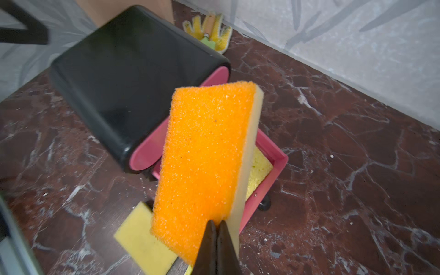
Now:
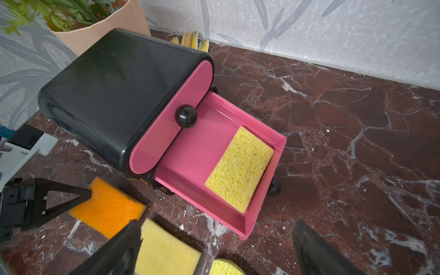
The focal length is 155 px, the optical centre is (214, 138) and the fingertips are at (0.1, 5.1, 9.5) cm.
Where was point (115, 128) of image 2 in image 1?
[121, 124]
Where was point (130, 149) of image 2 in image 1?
[132, 150]
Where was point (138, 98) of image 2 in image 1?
[148, 96]
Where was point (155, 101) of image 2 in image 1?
[165, 103]
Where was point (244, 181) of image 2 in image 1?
[237, 190]
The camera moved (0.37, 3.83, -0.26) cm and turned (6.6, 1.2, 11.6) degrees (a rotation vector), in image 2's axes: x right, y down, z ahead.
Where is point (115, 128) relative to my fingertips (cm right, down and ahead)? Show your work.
Match in image 1: (121, 124)
Lens distortion: small
Without the rotation = (121, 124) rotated by (-6.6, -1.2, -11.6) degrees = (117, 161)
Disparity in y = 161 − 128 = 33 px
Pixels from centre = 161 − 138 = 23 px
Depth = (focal length × move down − pixels from centre × move ahead) / disparity = (155 × 3.83 − 23 × (-0.26)) / 33 = (593.65 − (-5.98)) / 33 = 599.63 / 33 = 18.2 cm
Right of the camera = (x − centre x) × depth / focal length = (115 − 214) × 18.2 / 155 = -11.6 cm
Down from the camera = (y − centre y) × depth / focal length = (128 − 138) × 18.2 / 155 = -1.2 cm
From the fingertips = (right, down, depth) − fingertips = (-11.6, -1.2, 18.2) − (0.1, 5.1, 9.5) = (-11.7, -6.3, 8.7) cm
Would closing now pinch that exact spot? no
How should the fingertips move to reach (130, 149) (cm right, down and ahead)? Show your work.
Match in image 1: (132, 150)
Lens distortion: small
Without the rotation = (132, 150) rotated by (-6.6, -1.2, -11.6) degrees = (132, 186)
Disparity in y = 186 − 149 = 37 px
Pixels from centre = 186 − 138 = 48 px
Depth = (focal length × move down − pixels from centre × move ahead) / disparity = (155 × 3.83 − 48 × (-0.26)) / 37 = (593.65 − (-12.48)) / 37 = 606.13 / 37 = 16.4 cm
Right of the camera = (x − centre x) × depth / focal length = (130 − 214) × 16.4 / 155 = -8.9 cm
Down from the camera = (y − centre y) × depth / focal length = (149 − 138) × 16.4 / 155 = 1.2 cm
From the fingertips = (right, down, depth) − fingertips = (-8.9, 1.2, 16.4) − (0.1, 5.1, 9.5) = (-9.0, -3.9, 6.9) cm
Would closing now pinch that exact spot? no
